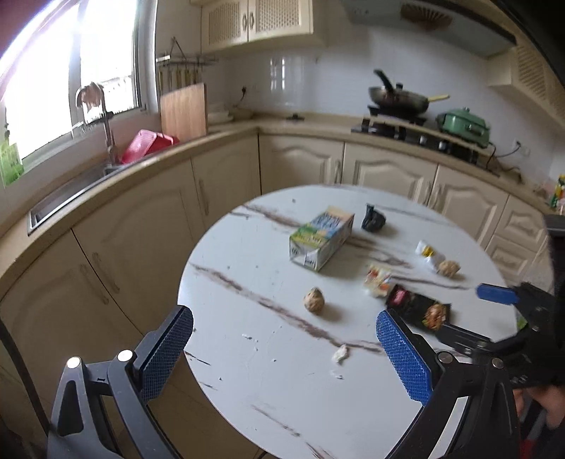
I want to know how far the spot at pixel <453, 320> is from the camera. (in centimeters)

26.7 centimetres

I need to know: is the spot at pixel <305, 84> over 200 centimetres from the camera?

No

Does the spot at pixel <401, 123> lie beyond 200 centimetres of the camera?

No

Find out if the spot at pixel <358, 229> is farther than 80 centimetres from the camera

No

